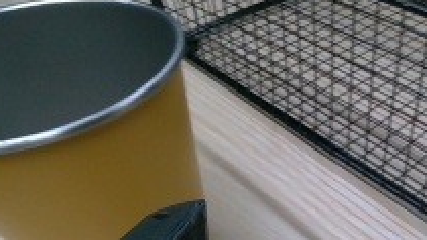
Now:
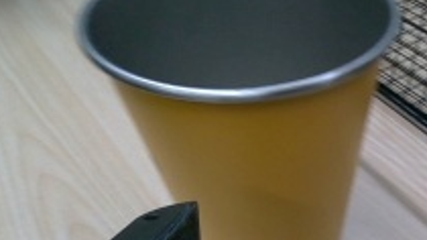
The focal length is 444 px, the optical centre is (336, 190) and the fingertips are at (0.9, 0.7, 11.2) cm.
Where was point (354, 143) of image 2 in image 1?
[187, 159]
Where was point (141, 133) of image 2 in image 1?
out of view
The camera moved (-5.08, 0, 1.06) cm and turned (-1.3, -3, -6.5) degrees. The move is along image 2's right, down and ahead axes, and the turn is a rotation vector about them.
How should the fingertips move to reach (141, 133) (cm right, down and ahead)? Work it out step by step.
Match in image 1: out of view, so can't triangulate
Depth ~ 12.0 cm
Right of the camera = (x - centre x) * depth / focal length = (141 - 336) * 12.0 / 444 = -5.3 cm
Down from the camera = (y - centre y) * depth / focal length = (133 - 190) * 12.0 / 444 = -1.5 cm
From the fingertips = (right, down, depth) - fingertips = (-5.3, -1.5, 12.0) - (0.9, 0.7, 11.2) = (-6.2, -2.2, 0.8) cm
Is that point where the fingertips would close? no
